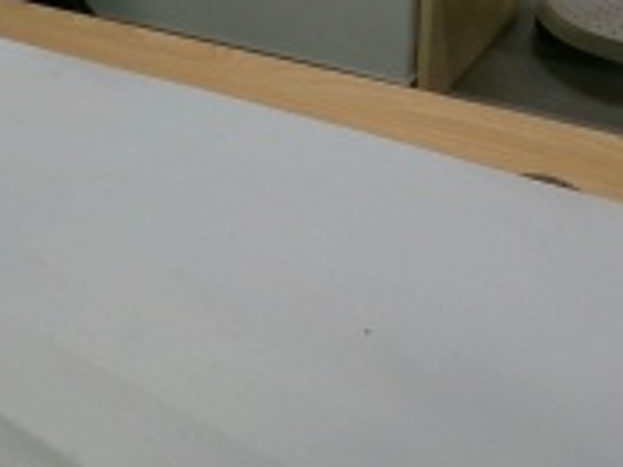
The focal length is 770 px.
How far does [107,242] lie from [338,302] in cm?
11.8

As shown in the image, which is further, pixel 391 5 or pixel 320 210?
pixel 391 5

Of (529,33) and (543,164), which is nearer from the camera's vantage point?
(543,164)

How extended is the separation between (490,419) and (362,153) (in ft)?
0.601

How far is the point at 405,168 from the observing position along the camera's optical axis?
0.408 metres

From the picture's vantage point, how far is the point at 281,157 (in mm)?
421

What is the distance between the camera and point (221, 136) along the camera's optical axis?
0.441m

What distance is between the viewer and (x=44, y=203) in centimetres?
39.3

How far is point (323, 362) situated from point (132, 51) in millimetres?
368

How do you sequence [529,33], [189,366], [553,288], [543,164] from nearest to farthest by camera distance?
[189,366] → [553,288] → [543,164] → [529,33]

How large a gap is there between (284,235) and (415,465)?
13.8 cm

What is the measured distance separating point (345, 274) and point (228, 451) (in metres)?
0.104

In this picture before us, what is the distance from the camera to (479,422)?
0.279m

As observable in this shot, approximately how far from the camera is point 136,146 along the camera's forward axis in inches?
17.10

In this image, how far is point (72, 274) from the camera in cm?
34.8

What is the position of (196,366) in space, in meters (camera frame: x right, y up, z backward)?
(-0.046, -0.052, -0.302)

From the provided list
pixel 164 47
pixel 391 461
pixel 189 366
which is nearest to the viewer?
pixel 391 461

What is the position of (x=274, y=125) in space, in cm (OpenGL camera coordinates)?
(-2.2, 6.3, -44.8)

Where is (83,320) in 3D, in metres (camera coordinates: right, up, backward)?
(-0.098, -0.037, -0.324)

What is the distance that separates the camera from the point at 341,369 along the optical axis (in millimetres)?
300

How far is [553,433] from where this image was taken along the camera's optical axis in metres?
0.275

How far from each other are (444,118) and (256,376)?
0.252 metres

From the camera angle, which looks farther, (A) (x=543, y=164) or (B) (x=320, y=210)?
(A) (x=543, y=164)
